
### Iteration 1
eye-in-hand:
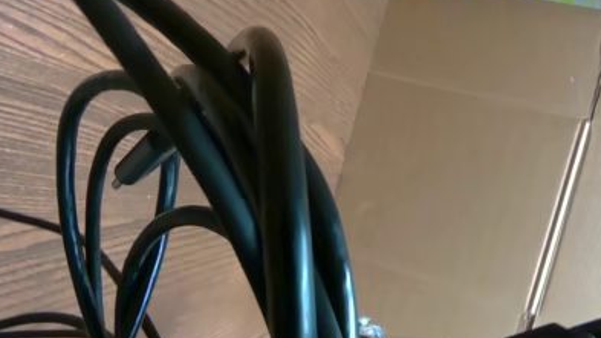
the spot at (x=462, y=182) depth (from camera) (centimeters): 98.2
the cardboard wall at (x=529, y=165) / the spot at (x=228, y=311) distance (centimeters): 63.2

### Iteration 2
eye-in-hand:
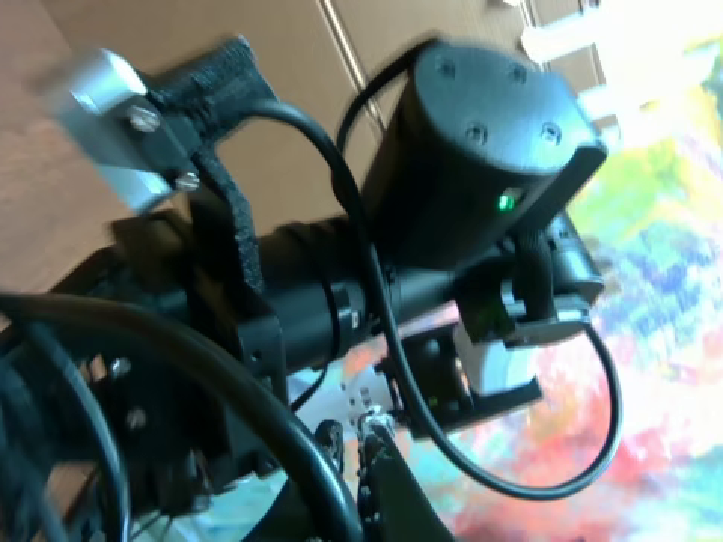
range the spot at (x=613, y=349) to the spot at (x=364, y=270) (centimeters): 117.9
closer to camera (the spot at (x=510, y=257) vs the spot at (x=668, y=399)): spot at (x=510, y=257)

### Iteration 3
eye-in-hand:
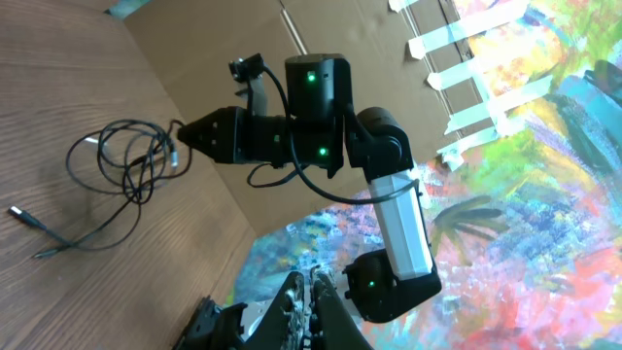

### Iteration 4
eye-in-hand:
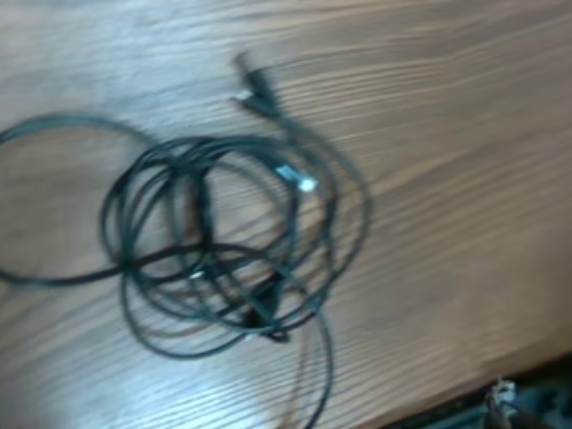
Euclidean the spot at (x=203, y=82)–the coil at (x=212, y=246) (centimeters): 10.9
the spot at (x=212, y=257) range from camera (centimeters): 36.2
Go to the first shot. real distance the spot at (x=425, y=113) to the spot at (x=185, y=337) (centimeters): 65.4
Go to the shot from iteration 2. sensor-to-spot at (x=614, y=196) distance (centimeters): 100.4

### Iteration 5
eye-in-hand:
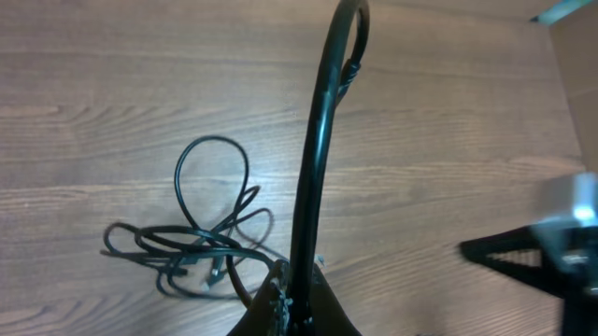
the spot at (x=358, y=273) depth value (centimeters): 54.5
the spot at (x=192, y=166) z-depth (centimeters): 49.6
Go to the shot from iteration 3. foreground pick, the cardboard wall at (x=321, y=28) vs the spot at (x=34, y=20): spot at (x=34, y=20)

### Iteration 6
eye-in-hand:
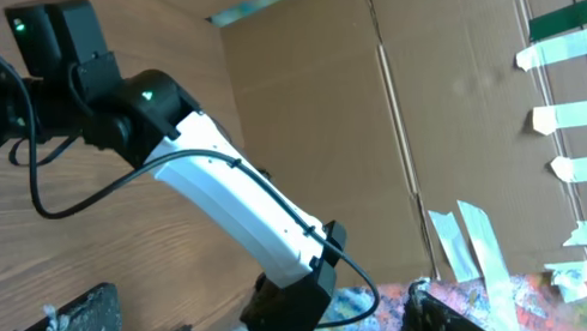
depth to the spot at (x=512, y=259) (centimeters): 92.1
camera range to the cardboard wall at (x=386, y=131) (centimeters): 100.7
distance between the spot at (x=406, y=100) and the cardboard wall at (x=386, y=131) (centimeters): 9.0
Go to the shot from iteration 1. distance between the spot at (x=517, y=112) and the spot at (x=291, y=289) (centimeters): 99.5
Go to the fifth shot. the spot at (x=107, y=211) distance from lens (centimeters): 44.9
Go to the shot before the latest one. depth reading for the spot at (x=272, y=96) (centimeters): 56.0
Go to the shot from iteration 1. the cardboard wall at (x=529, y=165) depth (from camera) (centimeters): 94.2
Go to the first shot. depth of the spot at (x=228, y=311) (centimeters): 70.7
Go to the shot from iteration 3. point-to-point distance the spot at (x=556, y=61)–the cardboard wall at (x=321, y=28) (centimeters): 69.1
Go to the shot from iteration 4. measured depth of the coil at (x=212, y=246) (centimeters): 36.0
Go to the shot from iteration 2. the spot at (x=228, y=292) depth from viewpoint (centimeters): 15.2
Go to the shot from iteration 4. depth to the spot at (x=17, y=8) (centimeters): 30.2
